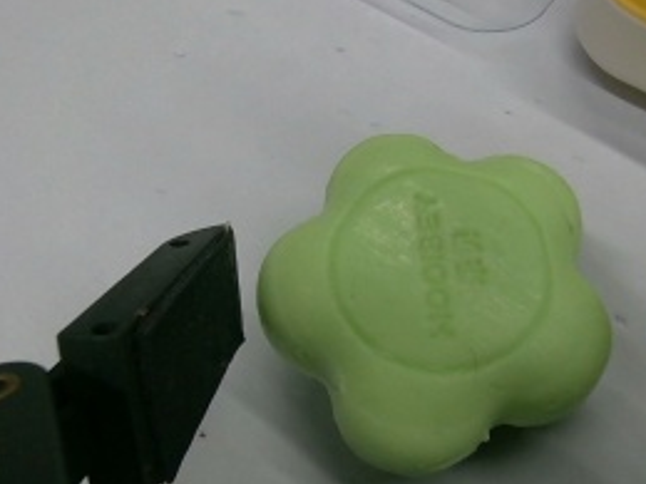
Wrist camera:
<question>which one closer to camera, the pale green soap at (436, 301) or the spot at pixel (495, 50)?
(A) the spot at pixel (495, 50)
(B) the pale green soap at (436, 301)</question>
<answer>B</answer>
<question>Which is farther away in this picture, the spot at pixel (639, 177) or the spot at pixel (396, 95)?
(A) the spot at pixel (396, 95)
(B) the spot at pixel (639, 177)</question>
<answer>A</answer>
<question>How far is the spot at pixel (110, 199) from where the picture was taken?
(A) 15 centimeters
(B) 5 centimeters
(C) 8 centimeters</question>
<answer>A</answer>
<question>Estimate the distance from the camera to the spot at pixel (85, 145).
(A) 7 centimeters
(B) 16 centimeters</question>
<answer>B</answer>
<question>What's the length of the vector from the spot at pixel (110, 199) to the spot at pixel (495, 50)?
(A) 7 centimeters
(B) 12 centimeters</question>
<answer>B</answer>
